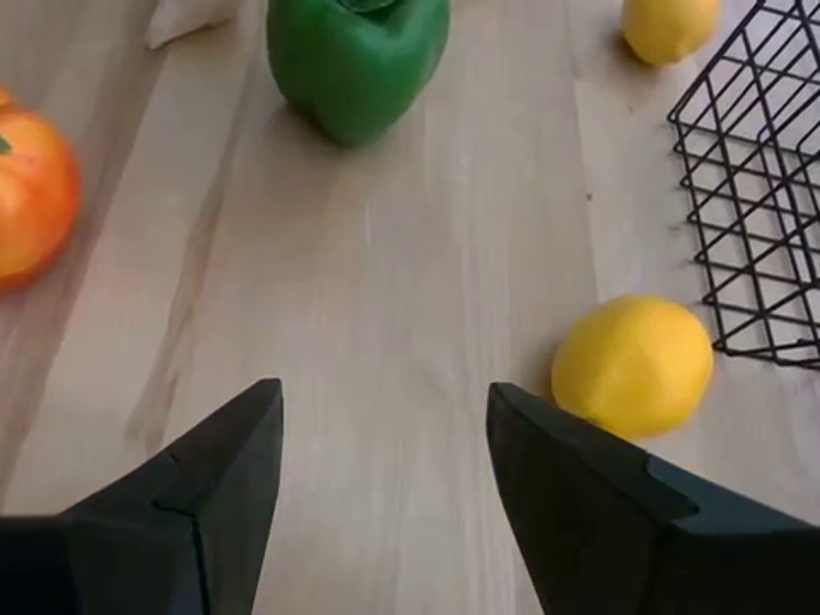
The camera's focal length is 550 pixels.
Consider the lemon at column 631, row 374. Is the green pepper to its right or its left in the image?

left

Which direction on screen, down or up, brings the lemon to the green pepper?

up

